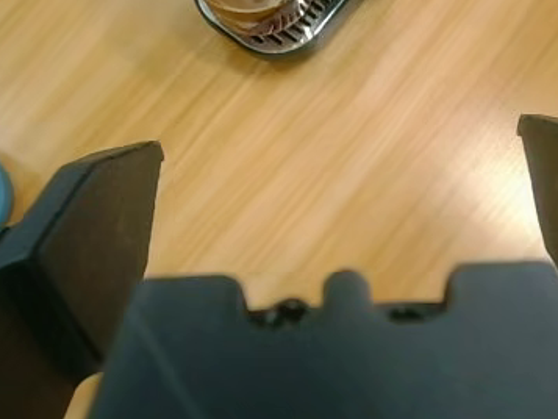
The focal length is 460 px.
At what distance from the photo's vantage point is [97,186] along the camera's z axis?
9.6 cm

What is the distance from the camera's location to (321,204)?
265 millimetres

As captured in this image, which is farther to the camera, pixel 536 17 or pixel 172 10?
pixel 172 10

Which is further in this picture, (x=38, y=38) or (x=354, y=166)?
(x=38, y=38)

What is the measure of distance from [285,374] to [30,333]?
0.173ft

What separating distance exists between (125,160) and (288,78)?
19.0 cm

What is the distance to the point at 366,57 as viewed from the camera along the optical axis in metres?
0.273

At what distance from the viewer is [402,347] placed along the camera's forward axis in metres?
0.050

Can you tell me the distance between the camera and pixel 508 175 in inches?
9.91

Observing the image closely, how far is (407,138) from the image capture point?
263 mm

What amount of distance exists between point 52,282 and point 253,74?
223mm

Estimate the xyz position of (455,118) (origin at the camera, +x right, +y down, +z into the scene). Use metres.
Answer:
(0.104, -0.054, 0.261)

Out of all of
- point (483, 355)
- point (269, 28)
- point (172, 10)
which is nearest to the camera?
point (483, 355)

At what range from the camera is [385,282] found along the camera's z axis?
254 mm

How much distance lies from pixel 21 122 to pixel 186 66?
10.5 cm

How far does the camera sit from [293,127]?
0.274 meters

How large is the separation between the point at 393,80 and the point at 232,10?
102 mm

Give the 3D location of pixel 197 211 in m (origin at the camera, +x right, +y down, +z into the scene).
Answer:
(-0.046, 0.001, 0.275)

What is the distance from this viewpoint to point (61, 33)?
30.4 centimetres

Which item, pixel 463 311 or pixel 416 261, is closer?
pixel 463 311

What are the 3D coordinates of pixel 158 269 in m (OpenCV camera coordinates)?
(-0.067, 0.033, 0.274)

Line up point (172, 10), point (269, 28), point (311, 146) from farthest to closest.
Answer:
point (172, 10) → point (311, 146) → point (269, 28)

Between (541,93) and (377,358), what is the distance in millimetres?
266
